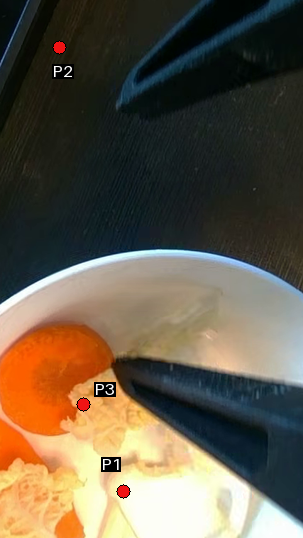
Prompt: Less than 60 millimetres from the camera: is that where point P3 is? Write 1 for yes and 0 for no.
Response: 0

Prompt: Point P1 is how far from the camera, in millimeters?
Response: 133 millimetres

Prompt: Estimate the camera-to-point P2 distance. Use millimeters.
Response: 144 millimetres

